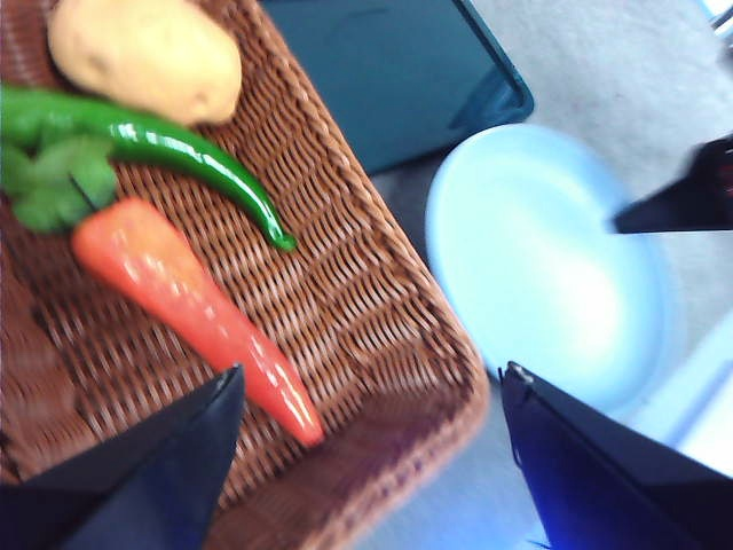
- distance from camera to the woven basket @ (x=378, y=298)? Report lengths in cm.
= 27.8
- i need the depth for the dark teal mat @ (x=402, y=68)
Report lengths in cm.
= 42.2
- Please report the distance between the lens and the carrot @ (x=183, y=304). Report lengths in cm.
= 23.1
- Tell me the distance between the camera and the slim green pepper @ (x=196, y=155). Report lengths in cm.
= 26.8
- depth of point (x=76, y=138)
Report lengths in cm.
= 23.9
- How far is point (x=403, y=28) from where the picture was taken? Report lengths in cm.
= 44.3
- Report the depth value at point (x=79, y=462). Report lengths in cm.
= 6.7
